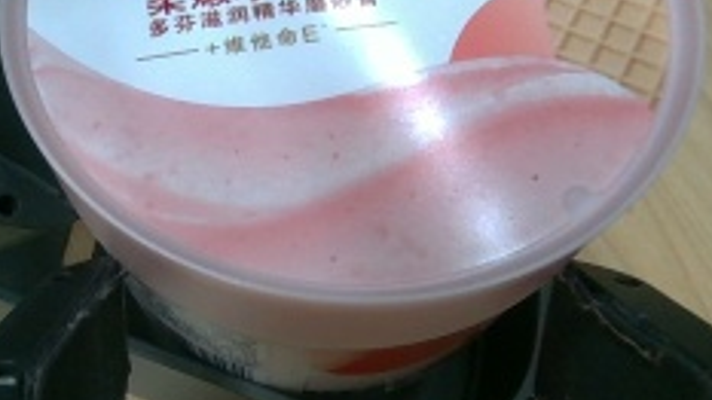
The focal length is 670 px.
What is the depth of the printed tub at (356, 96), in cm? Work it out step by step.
True size ≈ 8.1 cm
Opposite edges: (44, 148), (673, 148)
Apparent size = 673 - 44 = 629 px
Depth = focal length × true size / apparent size = 670 × 8.1 / 629 = 8.6 cm
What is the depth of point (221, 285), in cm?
8.3
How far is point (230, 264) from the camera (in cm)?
8.1
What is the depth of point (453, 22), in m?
0.09
